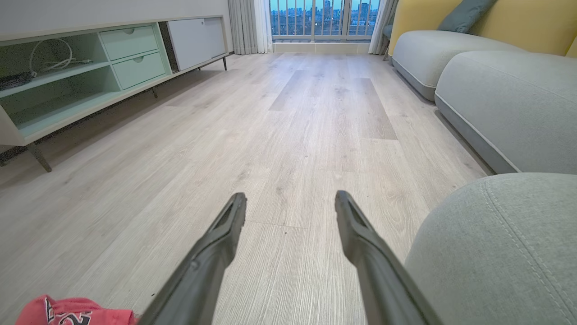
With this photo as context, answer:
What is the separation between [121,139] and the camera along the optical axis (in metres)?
1.190

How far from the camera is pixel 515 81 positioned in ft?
2.466

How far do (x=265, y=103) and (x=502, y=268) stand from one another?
1.534 metres

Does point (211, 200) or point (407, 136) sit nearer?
point (211, 200)

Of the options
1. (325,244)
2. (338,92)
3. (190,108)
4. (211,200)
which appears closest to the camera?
(325,244)

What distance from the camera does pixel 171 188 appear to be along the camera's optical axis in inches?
33.01

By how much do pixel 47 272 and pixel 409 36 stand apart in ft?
8.601

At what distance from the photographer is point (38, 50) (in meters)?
1.045

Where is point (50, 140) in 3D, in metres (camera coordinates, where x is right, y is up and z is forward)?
(-1.328, 0.128, 1.206)

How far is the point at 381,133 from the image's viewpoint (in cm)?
115.9

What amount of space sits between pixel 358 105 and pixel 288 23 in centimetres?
279.5

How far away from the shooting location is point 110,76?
1202 millimetres

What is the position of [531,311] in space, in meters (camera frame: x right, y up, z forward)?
(0.206, -0.125, 0.178)

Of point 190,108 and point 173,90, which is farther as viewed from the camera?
point 173,90

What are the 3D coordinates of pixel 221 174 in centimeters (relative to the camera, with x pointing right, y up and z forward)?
(-27.0, -4.4, 90.7)

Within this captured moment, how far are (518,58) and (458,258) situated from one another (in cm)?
115.1

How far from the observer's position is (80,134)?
4.117 ft

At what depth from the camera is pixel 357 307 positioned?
477mm

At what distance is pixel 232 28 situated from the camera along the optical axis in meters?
3.315

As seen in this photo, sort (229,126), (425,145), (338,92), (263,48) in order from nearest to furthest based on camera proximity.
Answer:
(425,145) < (229,126) < (338,92) < (263,48)

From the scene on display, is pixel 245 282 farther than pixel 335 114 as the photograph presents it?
No

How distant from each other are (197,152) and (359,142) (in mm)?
770

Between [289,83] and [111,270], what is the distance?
1840mm
